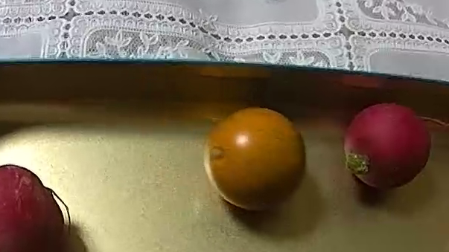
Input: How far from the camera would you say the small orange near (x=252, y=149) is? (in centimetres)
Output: 19.8 cm
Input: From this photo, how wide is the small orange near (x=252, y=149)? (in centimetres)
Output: 3.7 cm
